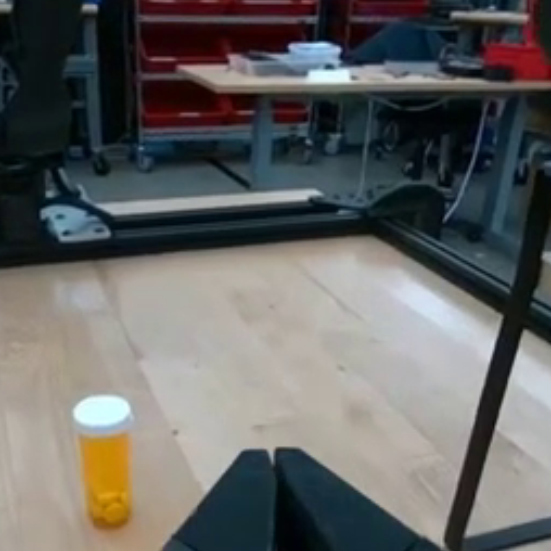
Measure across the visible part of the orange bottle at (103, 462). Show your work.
Real span ≈ 6.5 cm
Endpoints: (103, 395), (103, 526)
Span in pixels = 526 - 395 = 131 px
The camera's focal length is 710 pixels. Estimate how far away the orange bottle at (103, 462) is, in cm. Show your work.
Distance = focal length · real span / span in pixels = 710 · 6.5 / 131 = 35.2 cm
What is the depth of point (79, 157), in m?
4.561
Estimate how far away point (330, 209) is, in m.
0.765
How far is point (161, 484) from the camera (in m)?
0.371
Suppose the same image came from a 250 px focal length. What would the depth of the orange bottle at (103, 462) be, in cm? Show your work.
Distance = focal length · real span / span in pixels = 250 · 6.5 / 131 = 12.4 cm
